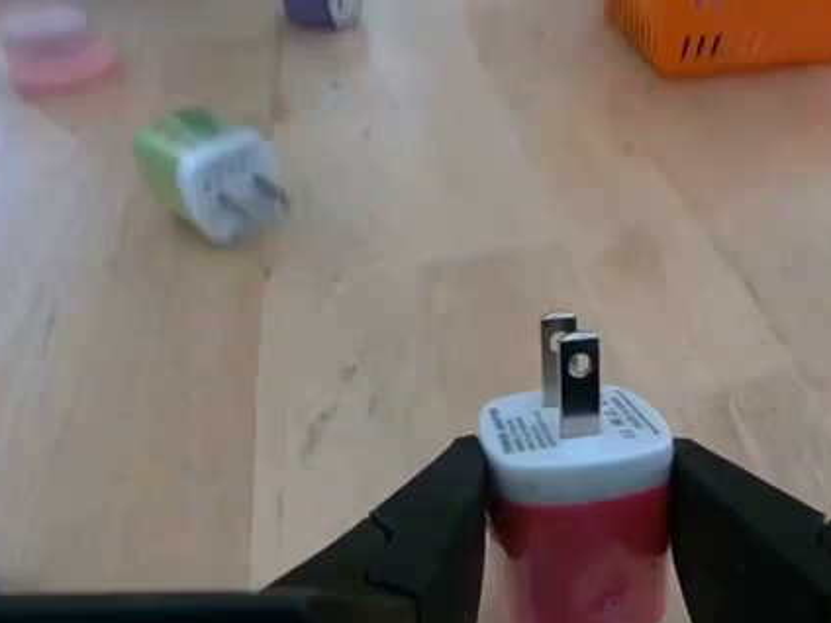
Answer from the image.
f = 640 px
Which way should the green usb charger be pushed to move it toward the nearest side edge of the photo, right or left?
left
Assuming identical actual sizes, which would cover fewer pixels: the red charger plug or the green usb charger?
the green usb charger
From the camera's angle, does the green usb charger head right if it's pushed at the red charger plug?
yes
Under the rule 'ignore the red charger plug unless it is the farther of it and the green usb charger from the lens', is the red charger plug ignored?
yes
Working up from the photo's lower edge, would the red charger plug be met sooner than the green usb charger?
yes
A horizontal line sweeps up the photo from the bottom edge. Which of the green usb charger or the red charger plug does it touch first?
the red charger plug
